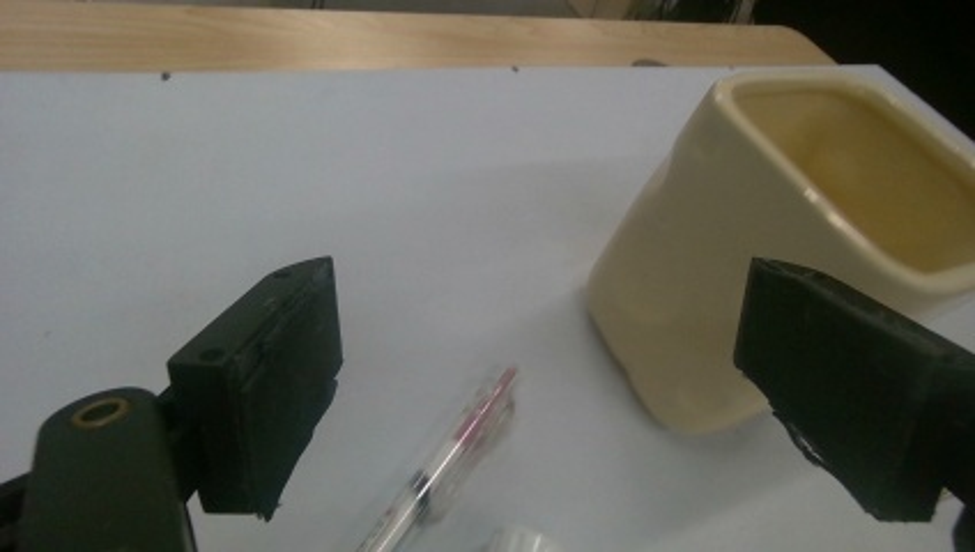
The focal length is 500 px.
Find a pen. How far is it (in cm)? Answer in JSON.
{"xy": [421, 500], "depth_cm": 16.3}
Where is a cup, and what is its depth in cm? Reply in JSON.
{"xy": [851, 201], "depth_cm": 18.4}
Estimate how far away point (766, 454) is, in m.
0.203
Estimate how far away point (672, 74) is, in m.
0.376
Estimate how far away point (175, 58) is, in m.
0.289
